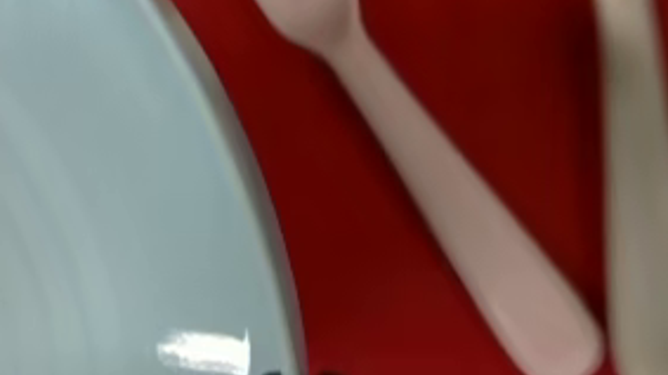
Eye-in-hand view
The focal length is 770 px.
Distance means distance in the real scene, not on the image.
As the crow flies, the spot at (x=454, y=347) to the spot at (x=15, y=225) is 12cm.
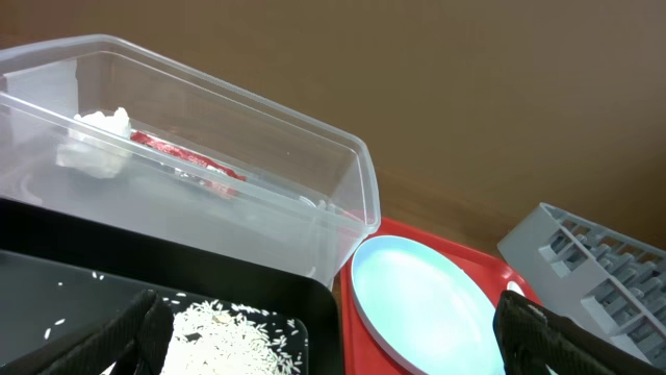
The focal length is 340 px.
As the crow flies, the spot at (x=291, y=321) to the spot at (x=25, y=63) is 30cm.
